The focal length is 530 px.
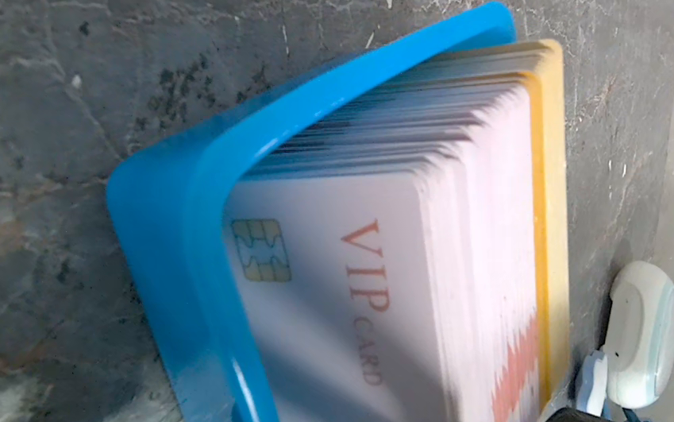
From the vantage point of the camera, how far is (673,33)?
1.580ft

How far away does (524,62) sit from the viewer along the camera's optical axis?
114 mm

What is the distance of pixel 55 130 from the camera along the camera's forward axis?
0.085m

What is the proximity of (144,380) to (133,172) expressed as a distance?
0.040 m

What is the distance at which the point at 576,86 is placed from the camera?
0.286m

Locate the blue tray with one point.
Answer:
(167,245)

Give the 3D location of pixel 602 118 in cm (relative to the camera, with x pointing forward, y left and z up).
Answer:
(33.7, -16.9, 5.6)

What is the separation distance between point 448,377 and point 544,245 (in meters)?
0.048

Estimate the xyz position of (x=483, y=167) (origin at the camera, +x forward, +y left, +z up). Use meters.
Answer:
(0.091, -0.025, 0.007)

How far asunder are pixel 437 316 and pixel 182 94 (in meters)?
0.061

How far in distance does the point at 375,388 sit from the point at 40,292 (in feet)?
0.190

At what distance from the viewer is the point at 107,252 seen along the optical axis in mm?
96

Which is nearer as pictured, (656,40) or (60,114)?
(60,114)

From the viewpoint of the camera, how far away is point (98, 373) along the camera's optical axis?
0.323 ft

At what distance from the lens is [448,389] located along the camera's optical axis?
91mm

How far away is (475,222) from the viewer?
0.091 meters
